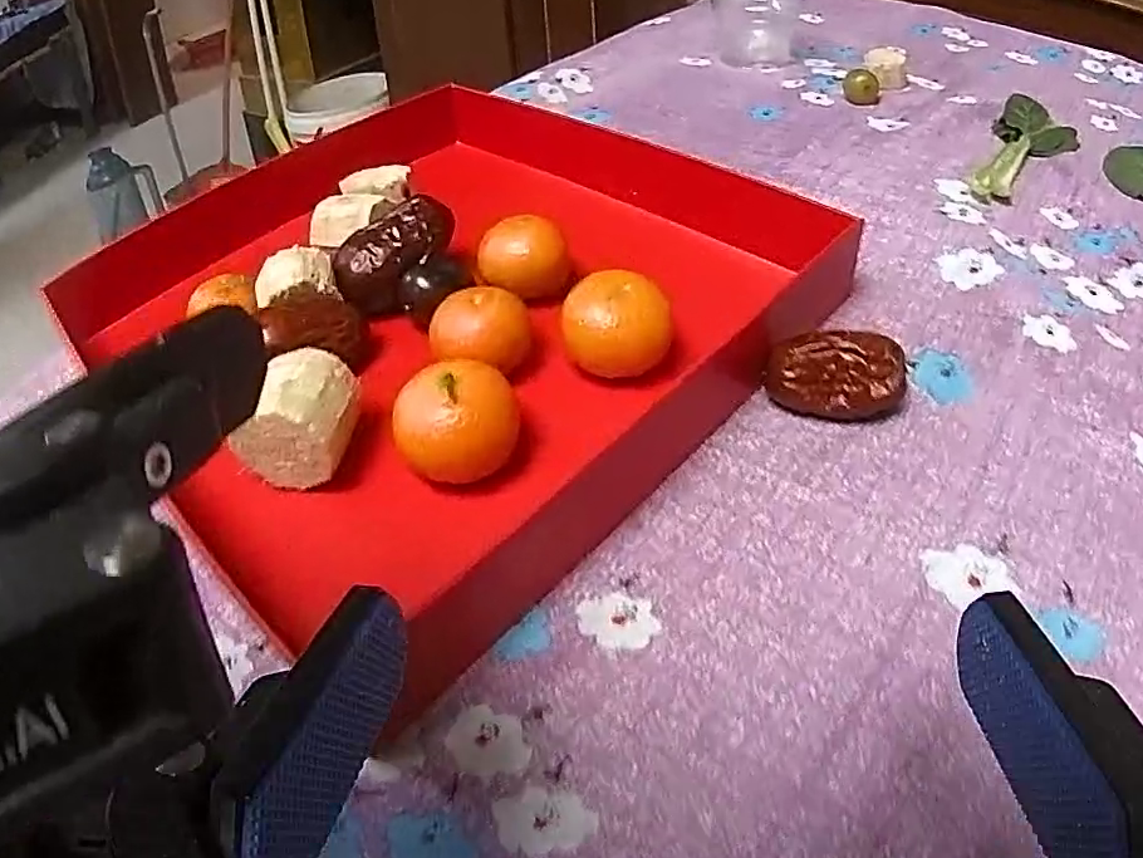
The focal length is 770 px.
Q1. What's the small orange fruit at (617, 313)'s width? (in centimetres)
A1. 3.4

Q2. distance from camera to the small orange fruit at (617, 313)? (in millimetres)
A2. 237

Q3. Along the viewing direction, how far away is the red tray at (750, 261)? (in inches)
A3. 12.1

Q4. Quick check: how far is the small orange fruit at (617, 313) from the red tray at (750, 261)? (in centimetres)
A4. 8.9

